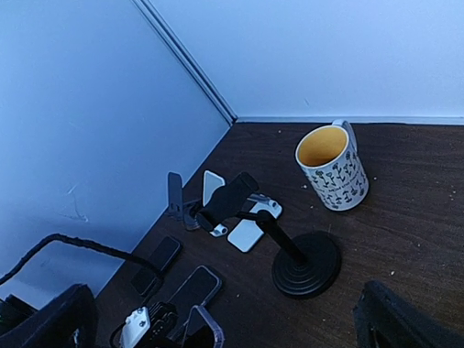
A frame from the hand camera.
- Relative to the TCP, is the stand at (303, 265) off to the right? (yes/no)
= yes
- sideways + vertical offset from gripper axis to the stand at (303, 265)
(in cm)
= 12.2 right, then 25.9 down
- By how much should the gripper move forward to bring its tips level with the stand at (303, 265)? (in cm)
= 25.6
